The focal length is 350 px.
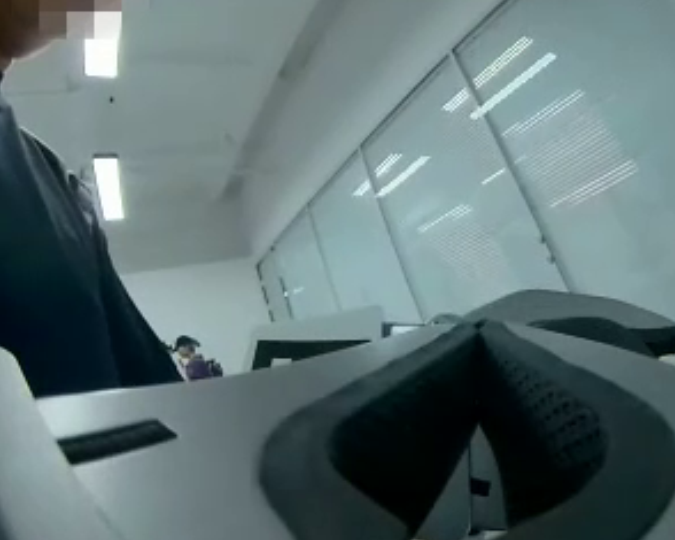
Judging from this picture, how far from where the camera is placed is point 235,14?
7.540ft

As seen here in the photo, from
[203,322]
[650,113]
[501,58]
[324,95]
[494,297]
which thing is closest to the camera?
[650,113]

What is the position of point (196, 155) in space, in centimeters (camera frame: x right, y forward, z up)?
(-166.4, 402.3, 119.3)

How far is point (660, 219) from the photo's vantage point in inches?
38.34

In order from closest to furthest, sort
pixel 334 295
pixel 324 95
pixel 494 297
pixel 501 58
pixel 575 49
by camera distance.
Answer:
1. pixel 575 49
2. pixel 501 58
3. pixel 494 297
4. pixel 324 95
5. pixel 334 295

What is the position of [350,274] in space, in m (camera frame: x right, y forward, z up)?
(0.104, 3.098, -0.039)

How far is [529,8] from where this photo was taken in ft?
3.848

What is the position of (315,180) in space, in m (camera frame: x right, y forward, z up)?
(-0.221, 3.242, 0.796)

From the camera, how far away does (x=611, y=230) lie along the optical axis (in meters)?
1.172

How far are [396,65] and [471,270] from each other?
1447 mm

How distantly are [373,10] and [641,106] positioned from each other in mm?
2069

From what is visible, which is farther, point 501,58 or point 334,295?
point 334,295

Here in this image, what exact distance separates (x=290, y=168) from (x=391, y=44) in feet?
6.014

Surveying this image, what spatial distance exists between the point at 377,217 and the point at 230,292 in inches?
116.12

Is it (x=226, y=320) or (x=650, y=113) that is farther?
(x=226, y=320)

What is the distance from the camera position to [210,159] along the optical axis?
416.6cm

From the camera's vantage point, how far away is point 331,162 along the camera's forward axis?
9.695 feet

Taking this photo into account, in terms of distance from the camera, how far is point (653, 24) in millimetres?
722

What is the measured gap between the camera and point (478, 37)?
1480 mm

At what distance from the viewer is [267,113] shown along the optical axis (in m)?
3.705

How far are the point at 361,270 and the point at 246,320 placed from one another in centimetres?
248.2

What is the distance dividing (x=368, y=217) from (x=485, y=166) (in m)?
1.161

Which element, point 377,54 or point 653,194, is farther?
point 377,54
